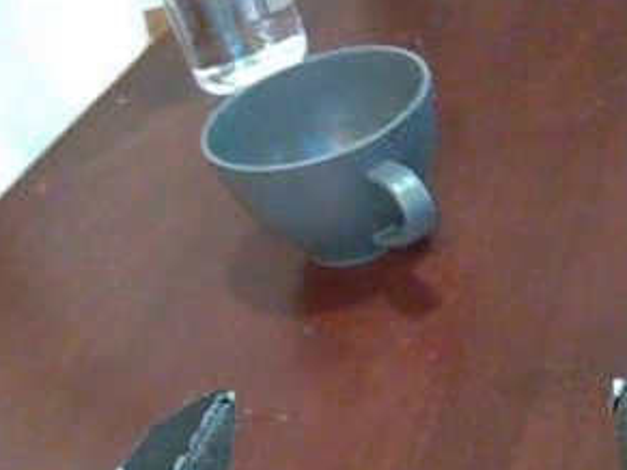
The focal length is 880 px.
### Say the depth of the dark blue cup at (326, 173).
319 mm

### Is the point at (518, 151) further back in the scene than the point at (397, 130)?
Yes

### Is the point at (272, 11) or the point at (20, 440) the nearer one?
The point at (20, 440)

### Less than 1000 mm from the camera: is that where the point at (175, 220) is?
Yes

